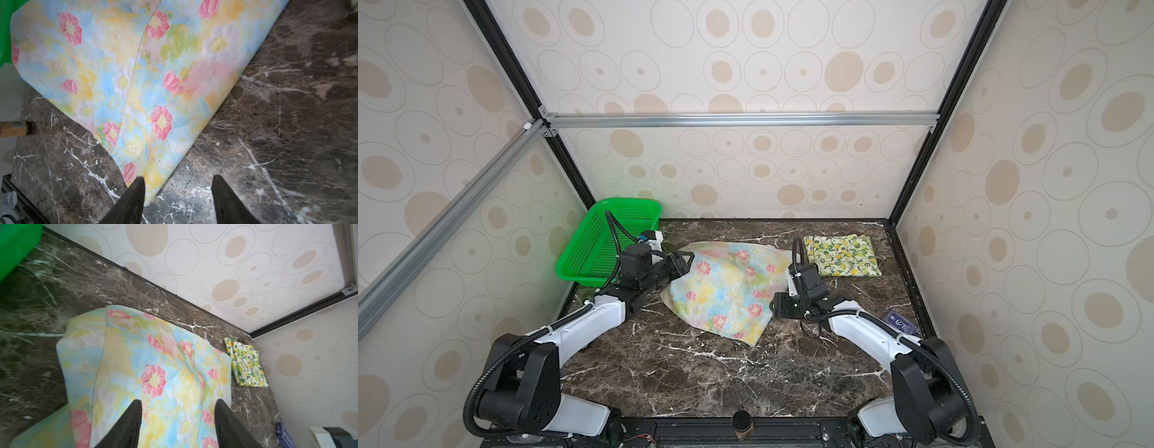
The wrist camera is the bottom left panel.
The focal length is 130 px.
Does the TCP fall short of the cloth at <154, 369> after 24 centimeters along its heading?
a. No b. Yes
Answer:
a
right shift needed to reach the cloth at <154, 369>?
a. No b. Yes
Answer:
a
